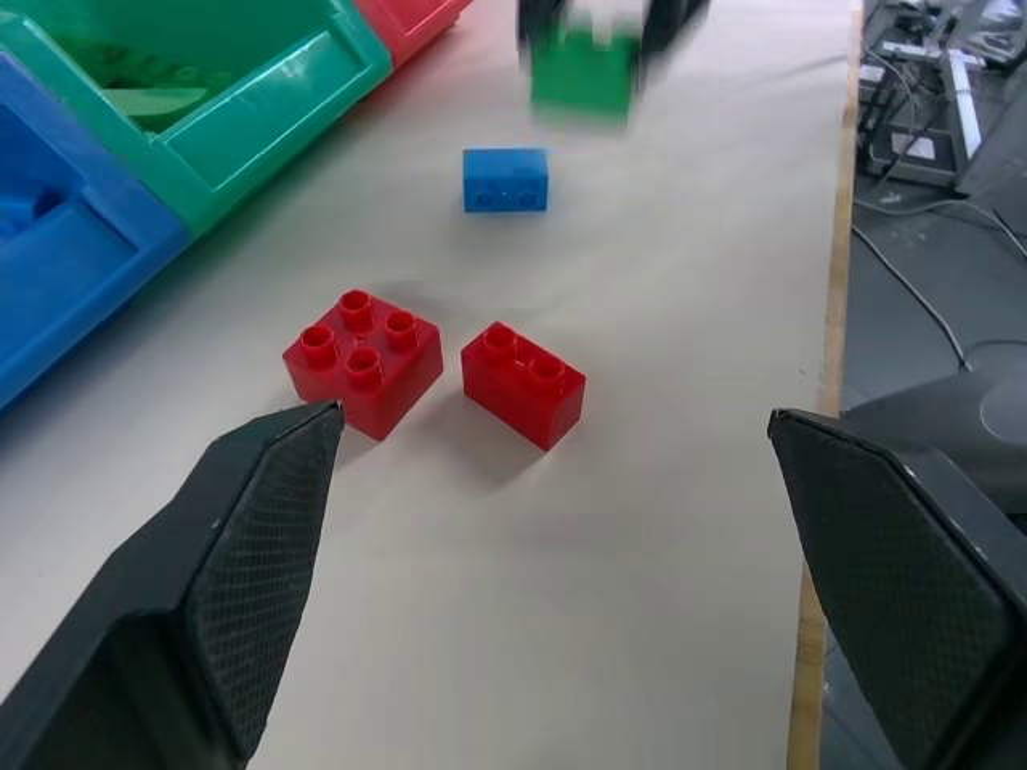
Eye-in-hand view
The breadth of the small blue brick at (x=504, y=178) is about 3.3 cm.
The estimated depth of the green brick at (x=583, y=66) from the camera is 21.3 cm.
